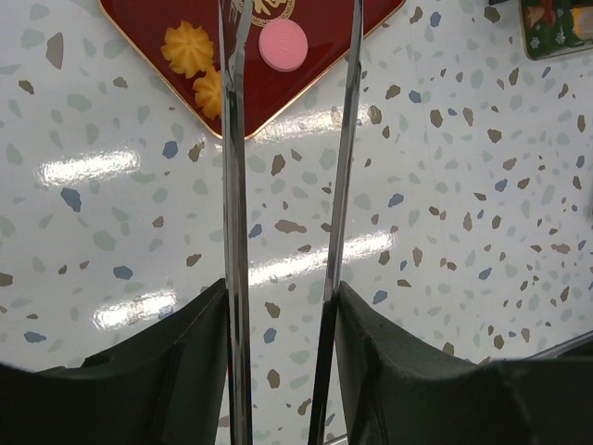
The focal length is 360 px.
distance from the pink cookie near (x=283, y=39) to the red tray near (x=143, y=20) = 11.7 cm
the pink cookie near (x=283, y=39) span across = 4.4 cm
